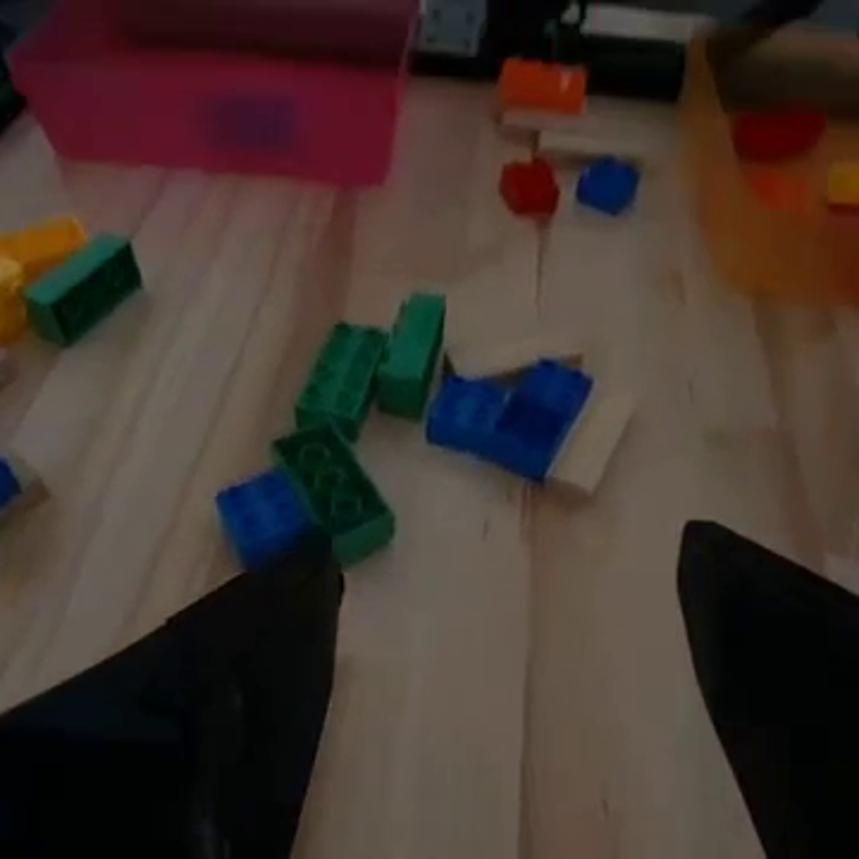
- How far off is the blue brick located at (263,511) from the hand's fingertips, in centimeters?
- About 24.4 cm
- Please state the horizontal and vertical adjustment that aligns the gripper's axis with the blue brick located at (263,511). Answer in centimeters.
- Left 9.2 cm and down 8.9 cm
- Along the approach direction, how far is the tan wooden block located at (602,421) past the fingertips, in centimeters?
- About 27.1 cm
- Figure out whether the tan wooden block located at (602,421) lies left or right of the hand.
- Right
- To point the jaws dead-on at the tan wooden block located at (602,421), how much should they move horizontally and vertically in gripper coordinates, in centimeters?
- Right 6.4 cm and down 6.9 cm
